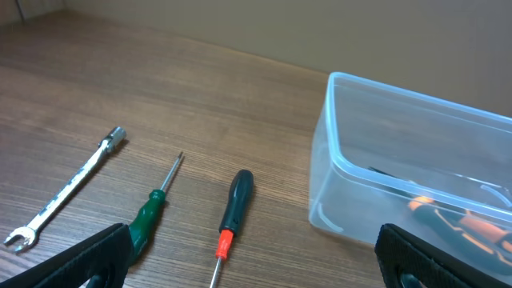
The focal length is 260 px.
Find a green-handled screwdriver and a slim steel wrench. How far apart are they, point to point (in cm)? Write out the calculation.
Green-handled screwdriver: pixel (142, 224), depth ≈ 22.0 cm
Slim steel wrench: pixel (27, 232), depth ≈ 20.5 cm
Offset across the image ≈ 8.6 cm
Depth offset = 22.0 - 20.5 = 1.5 cm
Total distance = √(offset across the image² + depth offset²) = √(8.6² + 1.5²) = 8.7 cm
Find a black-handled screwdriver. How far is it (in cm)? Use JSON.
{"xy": [242, 184], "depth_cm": 26.9}
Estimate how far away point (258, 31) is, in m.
0.554
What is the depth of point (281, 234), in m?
0.250
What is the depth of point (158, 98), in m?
0.386
